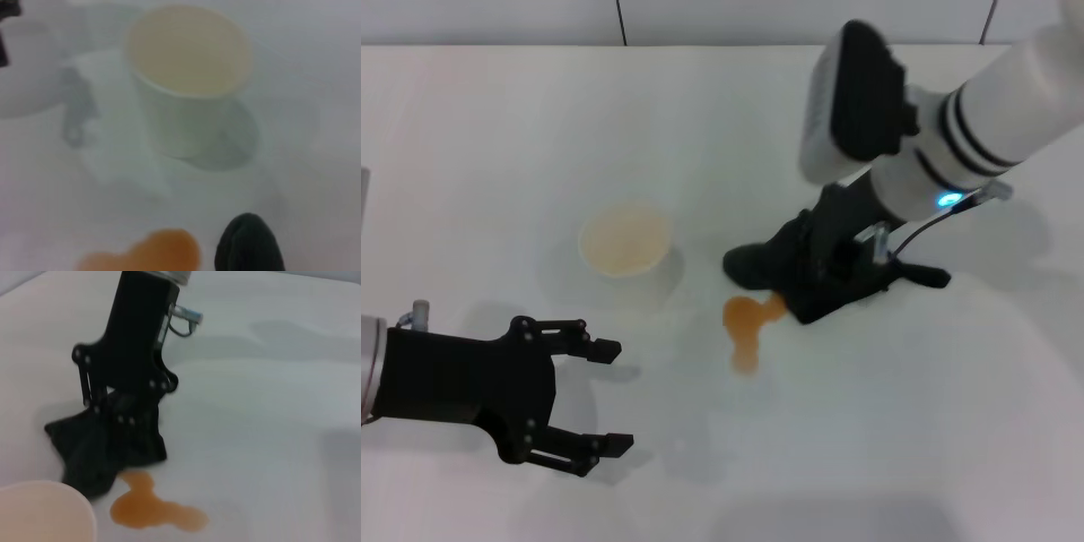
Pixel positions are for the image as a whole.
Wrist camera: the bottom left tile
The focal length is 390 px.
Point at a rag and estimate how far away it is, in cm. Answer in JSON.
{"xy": [103, 448], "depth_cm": 33.1}
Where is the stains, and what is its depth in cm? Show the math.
Position in the image: (154, 512)
Edge pixels: (122, 495), (208, 517)
Span in the image = sqrt((208 - 122)^2 + (517 - 495)^2) = 89 px
Real span: about 7.2 cm
Distance = focal length * real span / span in the image = 390 * 7.2 / 89 = 31.6 cm
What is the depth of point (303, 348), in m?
0.56
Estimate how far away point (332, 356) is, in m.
0.55
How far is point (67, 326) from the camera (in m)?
0.56
